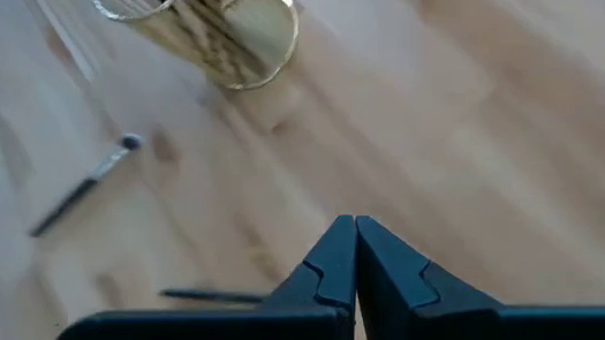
<question>Pixel (x=444, y=179) vs pixel (x=17, y=287), which is nearer the lens?</question>
<answer>In the comparison between pixel (x=444, y=179) and pixel (x=17, y=287), the closer to the camera is pixel (x=444, y=179).</answer>
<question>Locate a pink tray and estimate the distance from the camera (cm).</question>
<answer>This image doesn't seem to have a pink tray in it.</answer>
